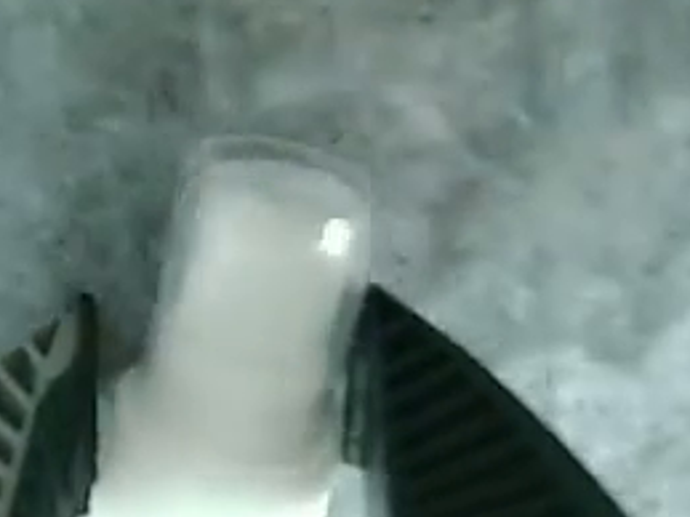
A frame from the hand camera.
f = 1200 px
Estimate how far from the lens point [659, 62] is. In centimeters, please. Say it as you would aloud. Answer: Thirteen centimetres
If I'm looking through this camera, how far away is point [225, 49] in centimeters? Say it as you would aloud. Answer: Twelve centimetres
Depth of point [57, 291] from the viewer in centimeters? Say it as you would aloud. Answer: Thirteen centimetres
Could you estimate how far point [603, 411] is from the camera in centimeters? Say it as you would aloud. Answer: Fifteen centimetres
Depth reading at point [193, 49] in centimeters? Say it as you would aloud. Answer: Twelve centimetres
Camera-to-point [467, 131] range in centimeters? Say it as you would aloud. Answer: Thirteen centimetres
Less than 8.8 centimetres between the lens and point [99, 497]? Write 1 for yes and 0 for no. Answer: 0
